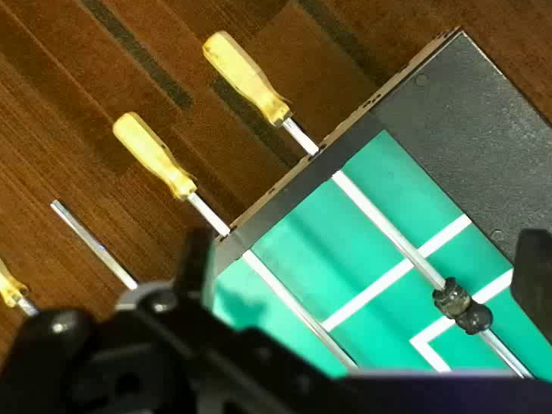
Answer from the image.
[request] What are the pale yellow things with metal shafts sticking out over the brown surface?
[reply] They are the handles on the ends of the table's metal rods.
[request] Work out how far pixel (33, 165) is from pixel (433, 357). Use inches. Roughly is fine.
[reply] 46
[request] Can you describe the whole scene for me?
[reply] A foosball table with a green playing surface and white lines is seen from above, at an angle. Metal rods cross it and stick out past its edge, some with yellowish handles, over a brown patterned carpet. Dark, blurry parts of a gripper fill the bottom of the view.
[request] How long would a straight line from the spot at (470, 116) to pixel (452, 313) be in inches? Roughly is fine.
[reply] 11
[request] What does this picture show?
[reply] It shows a close view from above of part of a foosball table on a brown carpet, with a dark gripper in the foreground.
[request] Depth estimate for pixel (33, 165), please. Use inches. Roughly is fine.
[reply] 59
